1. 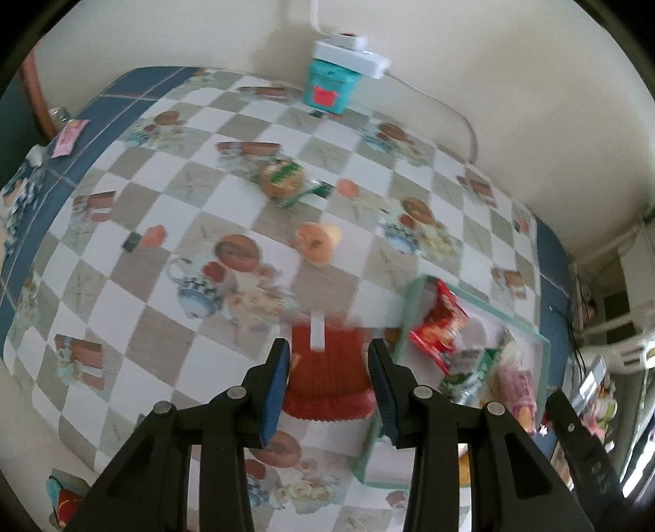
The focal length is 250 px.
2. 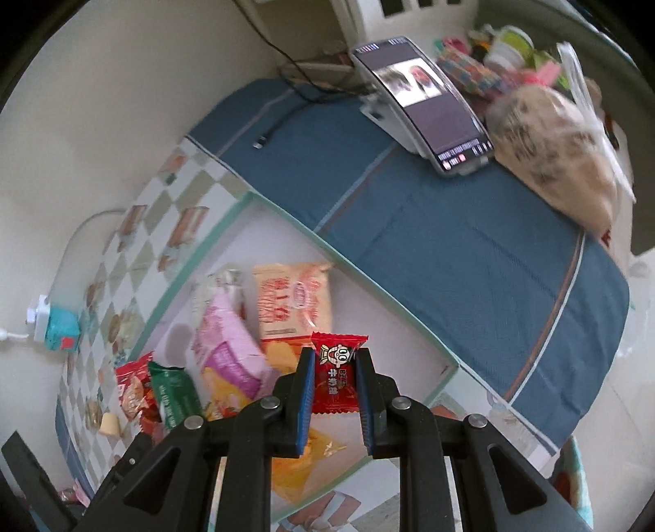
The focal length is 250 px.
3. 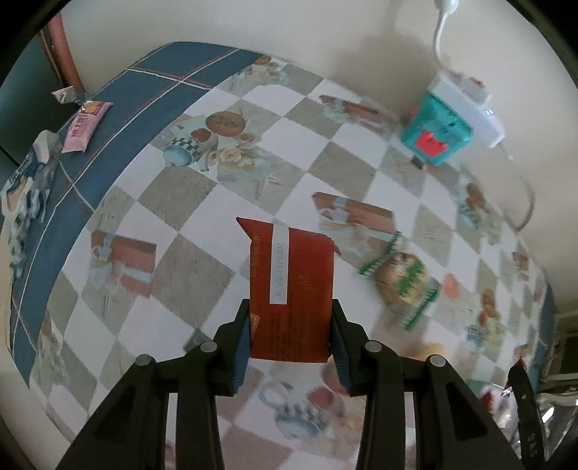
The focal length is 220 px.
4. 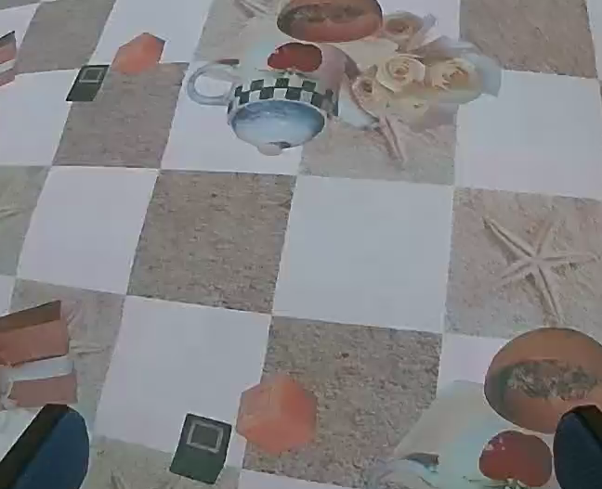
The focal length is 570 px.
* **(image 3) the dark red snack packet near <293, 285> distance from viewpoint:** 0.10 m
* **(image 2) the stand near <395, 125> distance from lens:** 0.22 m
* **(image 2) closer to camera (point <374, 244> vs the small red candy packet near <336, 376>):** the small red candy packet near <336, 376>
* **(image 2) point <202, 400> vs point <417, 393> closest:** point <417, 393>
